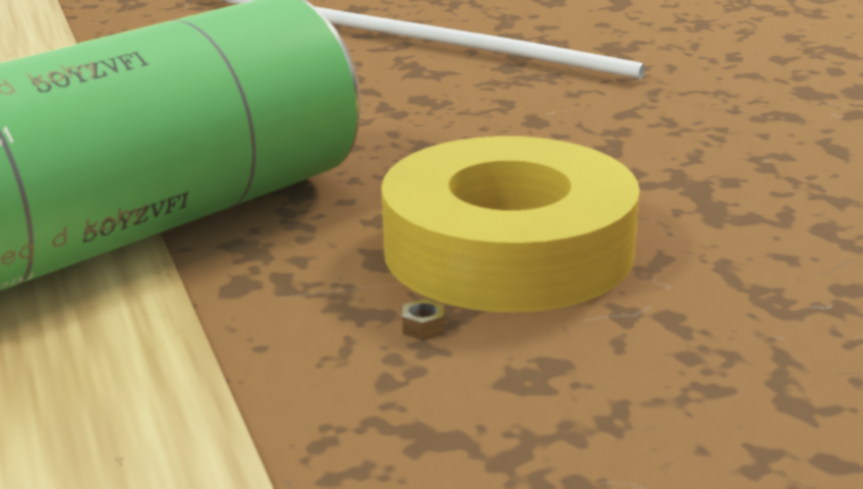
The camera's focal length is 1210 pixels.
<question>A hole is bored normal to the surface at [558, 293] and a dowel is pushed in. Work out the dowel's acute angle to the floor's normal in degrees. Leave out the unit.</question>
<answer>90</answer>
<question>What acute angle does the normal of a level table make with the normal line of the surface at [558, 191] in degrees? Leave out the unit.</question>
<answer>90</answer>
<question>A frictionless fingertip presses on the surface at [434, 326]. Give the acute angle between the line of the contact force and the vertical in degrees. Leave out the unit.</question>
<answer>90</answer>
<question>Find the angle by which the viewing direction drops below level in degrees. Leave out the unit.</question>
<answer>27</answer>
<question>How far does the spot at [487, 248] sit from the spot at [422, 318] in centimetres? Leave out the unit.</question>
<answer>2.3</answer>
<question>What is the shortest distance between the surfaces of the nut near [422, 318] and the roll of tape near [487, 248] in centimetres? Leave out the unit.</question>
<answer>0.8</answer>
